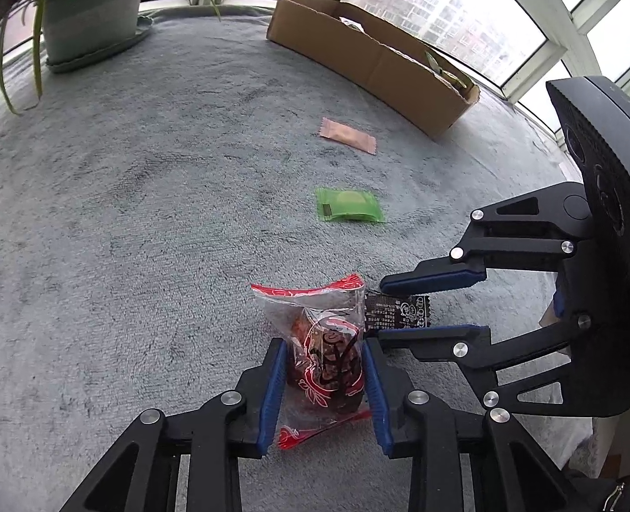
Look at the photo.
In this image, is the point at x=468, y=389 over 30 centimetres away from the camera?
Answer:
No.
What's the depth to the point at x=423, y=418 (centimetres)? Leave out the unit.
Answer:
6.2
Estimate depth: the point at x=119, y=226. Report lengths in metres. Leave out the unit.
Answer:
0.122
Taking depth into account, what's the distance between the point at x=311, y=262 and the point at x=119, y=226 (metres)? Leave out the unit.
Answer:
0.110
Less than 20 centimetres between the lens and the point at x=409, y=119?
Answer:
No.
